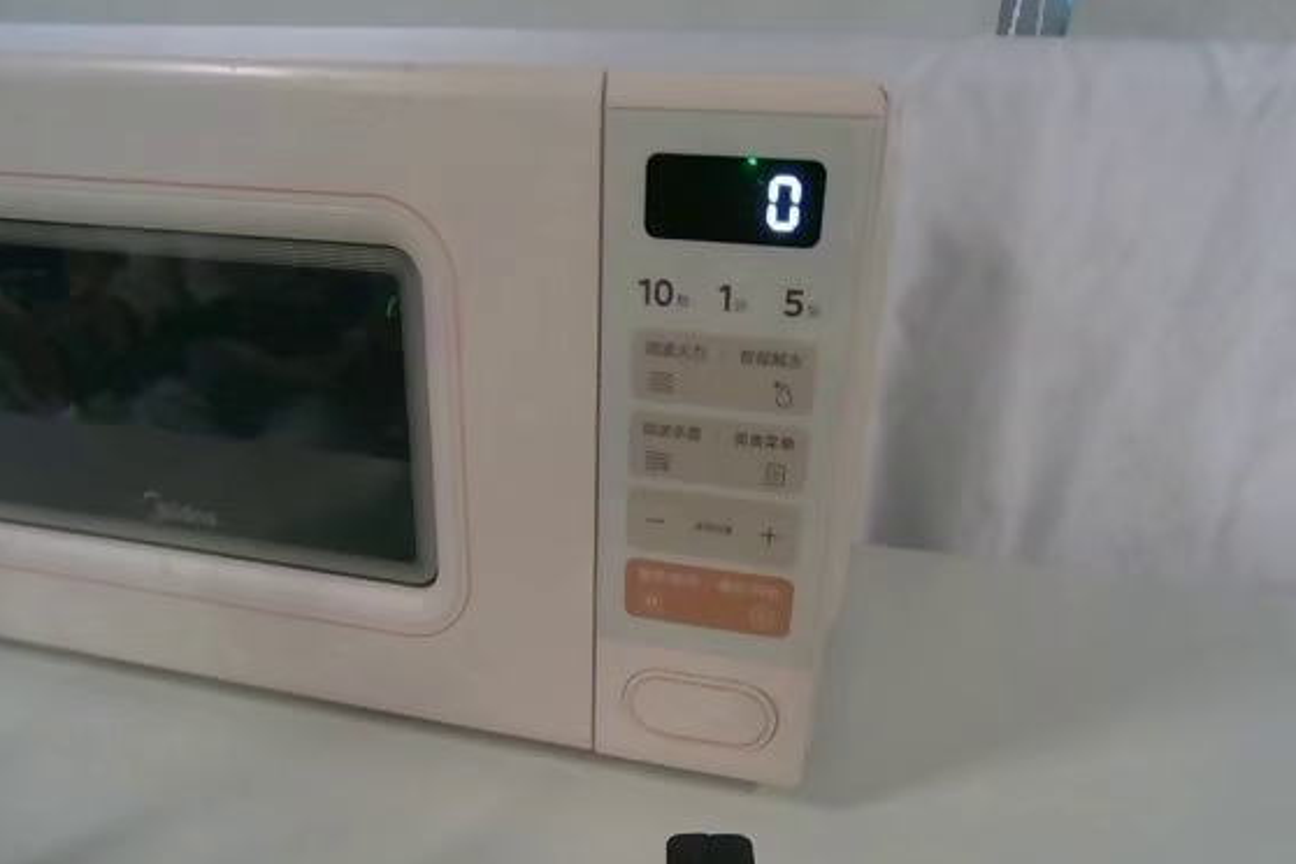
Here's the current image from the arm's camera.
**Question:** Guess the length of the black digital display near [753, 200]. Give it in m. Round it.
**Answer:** Approx. 0.05 m

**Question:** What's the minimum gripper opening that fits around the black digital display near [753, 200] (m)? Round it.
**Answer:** Approx. 0.02 m

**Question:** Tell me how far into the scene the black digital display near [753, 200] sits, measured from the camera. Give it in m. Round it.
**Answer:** Approx. 0.26 m

